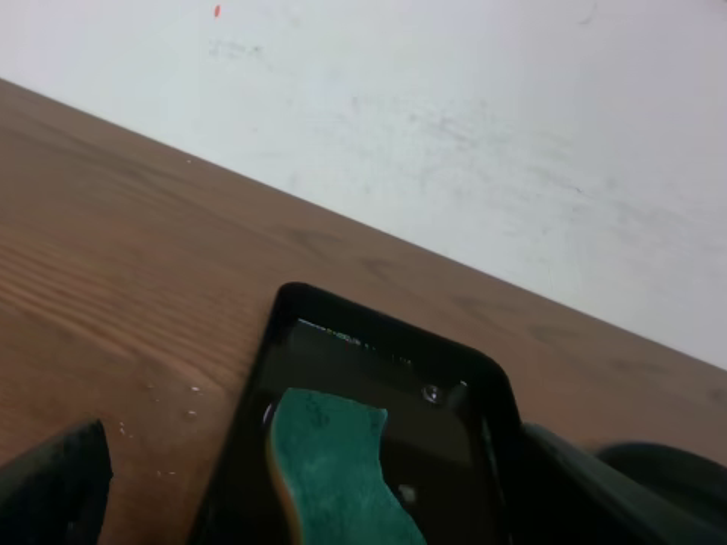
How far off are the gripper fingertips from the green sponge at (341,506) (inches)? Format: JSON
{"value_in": 6.9}
